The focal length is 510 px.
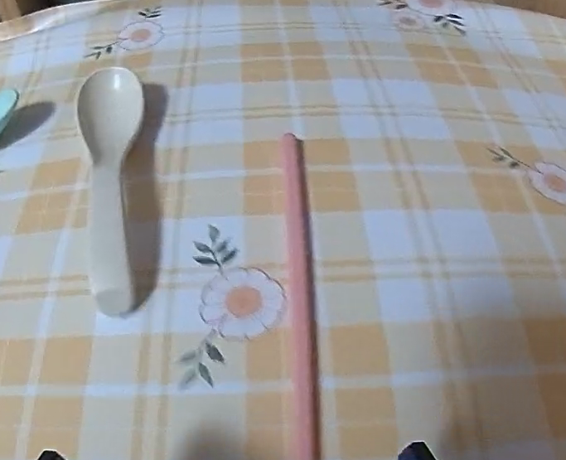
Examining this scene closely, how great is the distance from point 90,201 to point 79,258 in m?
0.02

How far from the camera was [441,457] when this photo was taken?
144mm

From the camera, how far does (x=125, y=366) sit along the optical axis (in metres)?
0.17

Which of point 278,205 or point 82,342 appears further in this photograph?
point 278,205

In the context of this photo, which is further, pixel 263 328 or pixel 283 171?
pixel 283 171

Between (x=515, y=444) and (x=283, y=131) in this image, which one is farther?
(x=283, y=131)

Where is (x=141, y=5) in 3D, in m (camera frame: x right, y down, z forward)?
(-0.097, -0.168, 0.340)

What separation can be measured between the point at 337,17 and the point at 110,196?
0.718ft

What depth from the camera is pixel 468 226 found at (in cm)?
20.8

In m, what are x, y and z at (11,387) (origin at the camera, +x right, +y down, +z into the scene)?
(-0.098, 0.054, 0.159)

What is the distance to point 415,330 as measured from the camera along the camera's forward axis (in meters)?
0.17

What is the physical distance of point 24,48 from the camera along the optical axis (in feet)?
1.04

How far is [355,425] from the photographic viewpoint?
0.499 feet

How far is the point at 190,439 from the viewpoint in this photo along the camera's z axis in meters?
0.15

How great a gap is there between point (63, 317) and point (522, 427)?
0.17 m

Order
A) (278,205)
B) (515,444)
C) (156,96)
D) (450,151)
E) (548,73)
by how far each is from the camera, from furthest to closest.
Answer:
(548,73) → (156,96) → (450,151) → (278,205) → (515,444)

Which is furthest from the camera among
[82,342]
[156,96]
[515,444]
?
[156,96]

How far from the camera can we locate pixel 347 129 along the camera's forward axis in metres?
0.25

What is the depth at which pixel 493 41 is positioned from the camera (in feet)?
1.06

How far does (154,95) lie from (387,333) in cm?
18.3

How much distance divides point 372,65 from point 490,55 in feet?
0.29

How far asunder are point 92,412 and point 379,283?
0.369 ft

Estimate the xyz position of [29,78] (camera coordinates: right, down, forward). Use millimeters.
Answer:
(-162, -107, 300)
